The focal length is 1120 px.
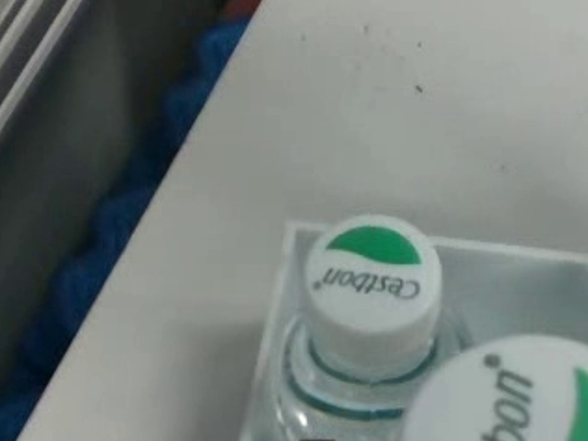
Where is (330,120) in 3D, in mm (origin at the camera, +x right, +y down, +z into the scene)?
(16, -45, 505)

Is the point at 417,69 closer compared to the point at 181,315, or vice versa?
the point at 181,315

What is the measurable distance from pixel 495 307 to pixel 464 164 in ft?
0.321

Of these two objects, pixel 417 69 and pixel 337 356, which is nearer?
pixel 337 356

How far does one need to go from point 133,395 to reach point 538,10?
255 millimetres

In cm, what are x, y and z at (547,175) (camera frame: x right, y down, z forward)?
(10.8, -1.9, 48.2)

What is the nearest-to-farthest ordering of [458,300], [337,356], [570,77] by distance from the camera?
[337,356] < [458,300] < [570,77]

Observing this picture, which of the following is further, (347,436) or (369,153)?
(369,153)

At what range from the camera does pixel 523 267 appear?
378 mm

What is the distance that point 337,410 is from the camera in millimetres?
279

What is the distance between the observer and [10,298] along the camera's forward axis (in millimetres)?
801

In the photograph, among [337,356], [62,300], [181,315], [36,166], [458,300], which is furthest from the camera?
[36,166]

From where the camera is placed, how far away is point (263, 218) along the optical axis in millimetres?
482

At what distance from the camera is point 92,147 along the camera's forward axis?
854 mm

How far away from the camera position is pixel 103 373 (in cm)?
45.1

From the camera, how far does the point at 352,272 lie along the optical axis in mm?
252

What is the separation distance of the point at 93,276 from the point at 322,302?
45.5 centimetres

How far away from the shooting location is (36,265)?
82.3 centimetres

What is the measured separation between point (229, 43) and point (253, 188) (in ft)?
0.938

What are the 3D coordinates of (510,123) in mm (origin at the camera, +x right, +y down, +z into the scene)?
(94, -42, 496)

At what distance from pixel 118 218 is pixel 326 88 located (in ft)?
0.736

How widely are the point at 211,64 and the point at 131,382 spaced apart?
34.4 centimetres

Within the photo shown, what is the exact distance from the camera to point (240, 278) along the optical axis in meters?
0.468
